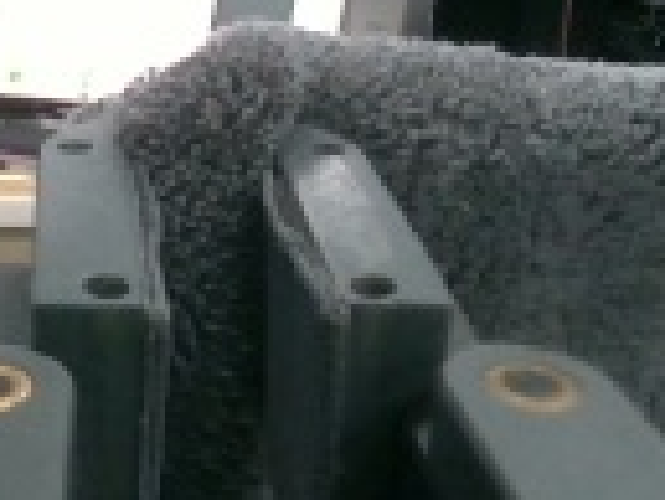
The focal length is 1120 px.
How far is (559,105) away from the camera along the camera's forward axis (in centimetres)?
13.7

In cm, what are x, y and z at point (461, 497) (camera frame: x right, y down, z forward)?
(0.7, 1.5, 7.3)

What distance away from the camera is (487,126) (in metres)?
0.128

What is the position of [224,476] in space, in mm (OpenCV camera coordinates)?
(-10, 20, 101)

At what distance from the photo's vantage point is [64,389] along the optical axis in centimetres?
7.1

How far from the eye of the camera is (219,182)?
0.106m

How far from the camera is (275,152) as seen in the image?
0.359 ft

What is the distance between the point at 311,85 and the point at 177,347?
0.032 m

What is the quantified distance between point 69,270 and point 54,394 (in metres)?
0.015

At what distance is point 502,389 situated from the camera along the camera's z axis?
0.075 metres

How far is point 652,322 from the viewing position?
0.153 metres

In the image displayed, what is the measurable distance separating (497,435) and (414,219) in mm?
52

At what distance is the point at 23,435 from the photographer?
0.066 metres

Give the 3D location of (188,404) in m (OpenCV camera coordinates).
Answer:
(-0.013, 0.014, 0.100)

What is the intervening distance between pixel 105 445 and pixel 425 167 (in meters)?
0.054

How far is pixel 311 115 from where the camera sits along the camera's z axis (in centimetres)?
11.6

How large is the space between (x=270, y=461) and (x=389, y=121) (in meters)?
0.040

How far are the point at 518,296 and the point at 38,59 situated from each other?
178.5 centimetres
